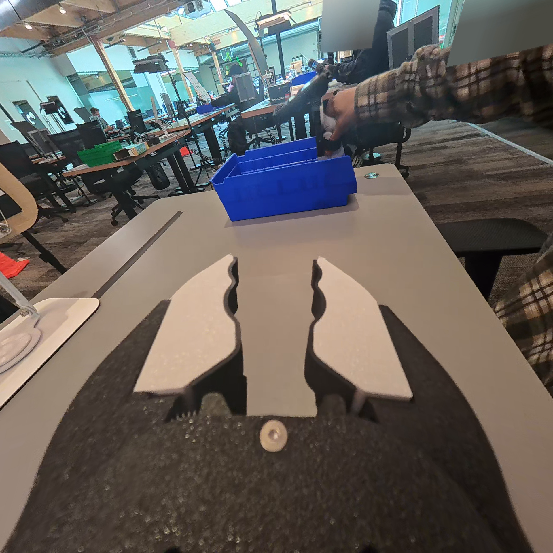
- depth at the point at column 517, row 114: 36 cm
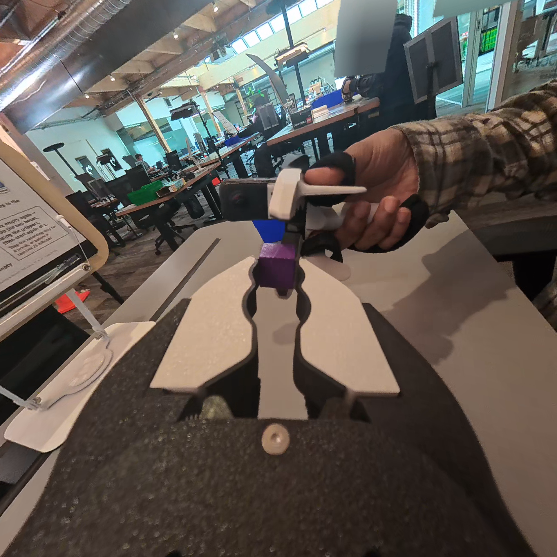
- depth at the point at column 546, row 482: 16 cm
